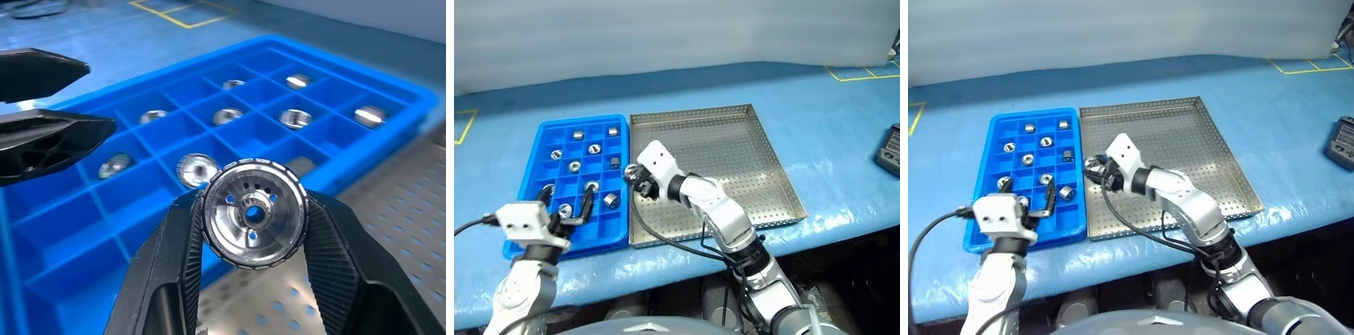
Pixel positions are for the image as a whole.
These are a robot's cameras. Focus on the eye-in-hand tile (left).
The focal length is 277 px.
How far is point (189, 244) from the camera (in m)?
0.067
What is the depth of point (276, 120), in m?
0.301
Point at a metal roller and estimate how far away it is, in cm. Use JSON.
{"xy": [253, 212], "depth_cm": 9.1}
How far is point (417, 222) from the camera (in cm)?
22.8
